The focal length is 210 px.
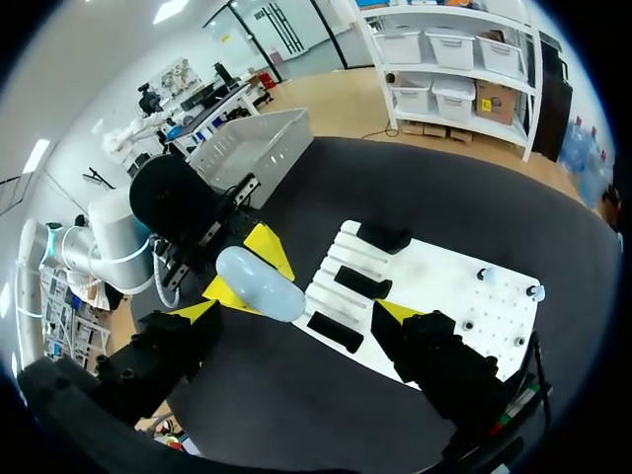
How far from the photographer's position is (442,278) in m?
0.192

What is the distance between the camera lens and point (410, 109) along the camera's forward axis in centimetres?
122.3

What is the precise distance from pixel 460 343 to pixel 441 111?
62.94 inches

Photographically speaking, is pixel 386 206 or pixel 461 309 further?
pixel 386 206

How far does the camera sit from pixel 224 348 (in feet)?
0.887

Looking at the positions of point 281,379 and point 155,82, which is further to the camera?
point 155,82

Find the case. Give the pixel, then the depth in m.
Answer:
(258, 284), 0.101 m

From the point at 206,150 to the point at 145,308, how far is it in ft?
1.616

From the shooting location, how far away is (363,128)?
1.638 meters

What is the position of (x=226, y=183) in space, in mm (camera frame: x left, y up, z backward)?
(207, 127, -527)

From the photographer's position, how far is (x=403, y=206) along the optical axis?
27.0 centimetres

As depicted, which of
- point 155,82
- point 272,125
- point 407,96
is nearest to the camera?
point 272,125

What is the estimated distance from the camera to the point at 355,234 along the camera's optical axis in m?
0.272

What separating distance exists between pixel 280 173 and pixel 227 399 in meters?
0.419

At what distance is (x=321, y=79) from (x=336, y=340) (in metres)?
3.696

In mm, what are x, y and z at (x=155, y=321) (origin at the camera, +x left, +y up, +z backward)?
(59, -36, -62)

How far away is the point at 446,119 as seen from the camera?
3.499ft

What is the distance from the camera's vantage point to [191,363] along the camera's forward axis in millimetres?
63
